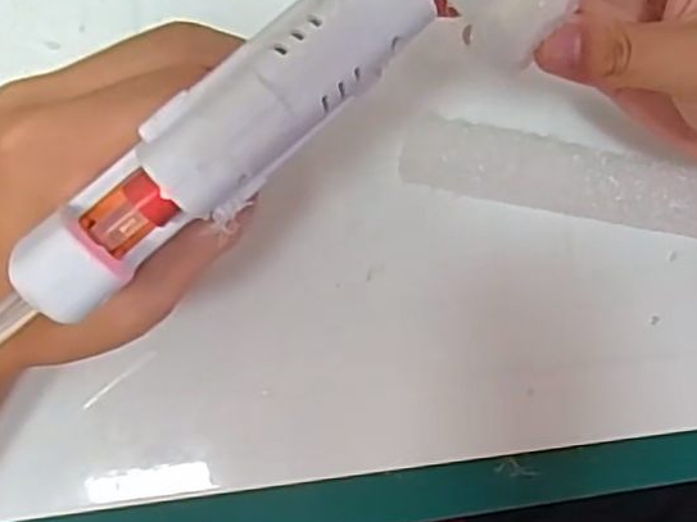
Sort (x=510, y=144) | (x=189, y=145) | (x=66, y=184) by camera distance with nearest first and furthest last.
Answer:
(x=189, y=145) → (x=66, y=184) → (x=510, y=144)

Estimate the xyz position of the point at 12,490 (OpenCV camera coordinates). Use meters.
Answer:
(-0.123, 0.086, 0.322)

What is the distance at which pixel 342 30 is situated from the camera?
0.190 meters

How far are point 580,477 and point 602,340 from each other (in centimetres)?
6.4

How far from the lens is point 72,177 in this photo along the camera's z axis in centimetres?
21.5

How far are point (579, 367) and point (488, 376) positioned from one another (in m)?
0.040

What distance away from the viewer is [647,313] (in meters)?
0.326

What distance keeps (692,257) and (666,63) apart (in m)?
0.128

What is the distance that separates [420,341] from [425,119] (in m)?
0.094

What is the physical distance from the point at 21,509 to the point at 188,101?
203 millimetres

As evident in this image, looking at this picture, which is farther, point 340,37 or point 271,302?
point 271,302

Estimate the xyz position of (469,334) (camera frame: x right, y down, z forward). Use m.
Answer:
(0.051, 0.031, 0.326)

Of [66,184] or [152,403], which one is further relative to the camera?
[152,403]

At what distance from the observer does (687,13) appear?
0.237m

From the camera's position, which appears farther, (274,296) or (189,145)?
(274,296)

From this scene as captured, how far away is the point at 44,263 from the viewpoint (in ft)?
0.625

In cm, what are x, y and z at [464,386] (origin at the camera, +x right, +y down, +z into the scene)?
(4.9, 5.3, 32.8)

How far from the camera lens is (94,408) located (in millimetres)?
326

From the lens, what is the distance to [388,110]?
32.1 centimetres

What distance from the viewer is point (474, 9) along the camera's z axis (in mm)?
208

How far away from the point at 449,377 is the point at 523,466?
5.0 cm

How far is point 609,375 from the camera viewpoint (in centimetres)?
32.8

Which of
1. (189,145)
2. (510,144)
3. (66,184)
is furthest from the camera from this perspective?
(510,144)
